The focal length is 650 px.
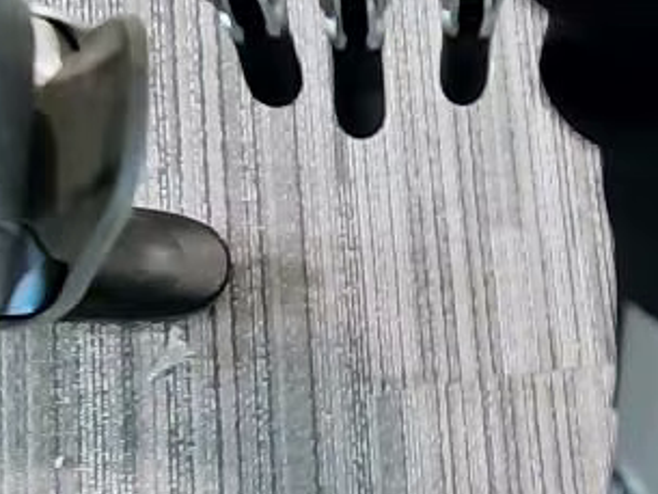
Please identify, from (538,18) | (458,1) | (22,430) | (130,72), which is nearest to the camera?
(130,72)

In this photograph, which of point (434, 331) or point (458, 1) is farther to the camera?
point (434, 331)

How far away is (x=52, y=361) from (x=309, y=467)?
0.534 feet

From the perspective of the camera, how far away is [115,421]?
40.7 cm

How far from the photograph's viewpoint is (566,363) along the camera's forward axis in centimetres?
46.7

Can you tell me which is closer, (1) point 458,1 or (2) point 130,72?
(2) point 130,72

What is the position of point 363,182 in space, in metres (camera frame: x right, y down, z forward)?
(0.026, -0.045, 0.456)

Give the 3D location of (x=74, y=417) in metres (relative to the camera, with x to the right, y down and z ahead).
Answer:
(-0.142, 0.097, 0.403)

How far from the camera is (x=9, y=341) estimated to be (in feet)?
1.321

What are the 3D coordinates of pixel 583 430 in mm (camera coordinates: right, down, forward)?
(188, 136, 463)

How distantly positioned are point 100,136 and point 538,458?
41.6 cm

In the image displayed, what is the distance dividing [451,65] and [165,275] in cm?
24.9

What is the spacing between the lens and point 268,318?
0.431 meters

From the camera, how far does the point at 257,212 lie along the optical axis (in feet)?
1.444

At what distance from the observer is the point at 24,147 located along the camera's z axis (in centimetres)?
12.4

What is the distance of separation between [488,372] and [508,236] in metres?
0.101

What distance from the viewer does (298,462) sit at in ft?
1.382

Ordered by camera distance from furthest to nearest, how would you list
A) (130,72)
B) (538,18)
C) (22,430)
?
(538,18), (22,430), (130,72)

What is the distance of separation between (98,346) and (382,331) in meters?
0.173

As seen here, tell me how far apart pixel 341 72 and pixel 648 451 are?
0.131 meters

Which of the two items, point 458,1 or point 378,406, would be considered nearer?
point 458,1

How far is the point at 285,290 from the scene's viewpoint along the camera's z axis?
0.435 meters

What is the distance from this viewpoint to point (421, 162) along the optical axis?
46.8 centimetres
